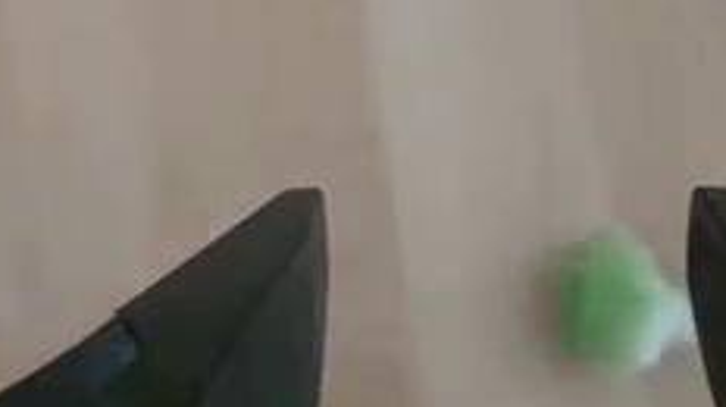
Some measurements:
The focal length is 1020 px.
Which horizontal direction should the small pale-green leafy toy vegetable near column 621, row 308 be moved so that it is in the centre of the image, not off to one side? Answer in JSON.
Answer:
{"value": "left"}
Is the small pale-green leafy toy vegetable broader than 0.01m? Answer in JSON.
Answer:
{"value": true}
